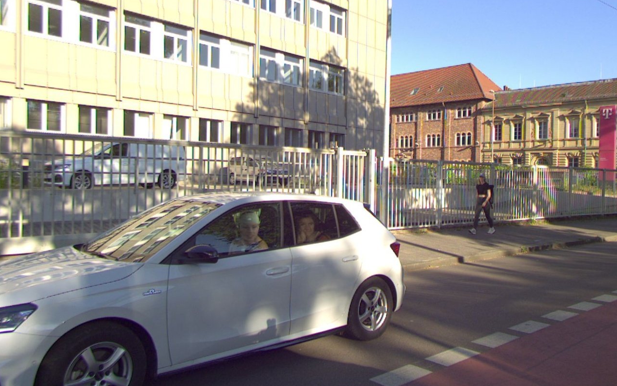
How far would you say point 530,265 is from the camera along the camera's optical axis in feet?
28.6

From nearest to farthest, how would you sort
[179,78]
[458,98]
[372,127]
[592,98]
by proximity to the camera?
[179,78], [372,127], [592,98], [458,98]

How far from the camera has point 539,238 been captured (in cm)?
1221

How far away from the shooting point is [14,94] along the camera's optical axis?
23.1 m

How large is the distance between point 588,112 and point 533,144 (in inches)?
262

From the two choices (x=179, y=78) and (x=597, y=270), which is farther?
(x=179, y=78)

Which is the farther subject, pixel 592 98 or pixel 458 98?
pixel 458 98

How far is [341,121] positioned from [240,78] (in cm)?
1002

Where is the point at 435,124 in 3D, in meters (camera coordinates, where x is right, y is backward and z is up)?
(17.52, -65.27, 9.15)

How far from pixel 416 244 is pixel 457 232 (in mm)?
2588

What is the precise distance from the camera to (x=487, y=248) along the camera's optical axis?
10438 millimetres

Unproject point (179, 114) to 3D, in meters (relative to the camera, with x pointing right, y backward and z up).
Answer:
(-7.85, -29.33, 4.56)

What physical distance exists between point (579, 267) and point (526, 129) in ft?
173

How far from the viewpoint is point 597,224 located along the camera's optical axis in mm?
15920

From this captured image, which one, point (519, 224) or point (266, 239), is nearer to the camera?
point (266, 239)

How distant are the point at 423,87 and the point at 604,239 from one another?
58.4 metres

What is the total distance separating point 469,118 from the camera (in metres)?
61.7

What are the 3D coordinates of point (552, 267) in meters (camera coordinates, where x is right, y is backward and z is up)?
(4.43, -8.58, -1.30)

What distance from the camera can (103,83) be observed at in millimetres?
25787

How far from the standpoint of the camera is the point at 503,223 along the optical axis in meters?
14.9

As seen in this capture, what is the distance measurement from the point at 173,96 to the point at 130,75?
2.66 meters

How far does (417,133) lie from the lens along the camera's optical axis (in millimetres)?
67472

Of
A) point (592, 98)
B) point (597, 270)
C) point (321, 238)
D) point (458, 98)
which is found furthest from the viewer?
point (458, 98)
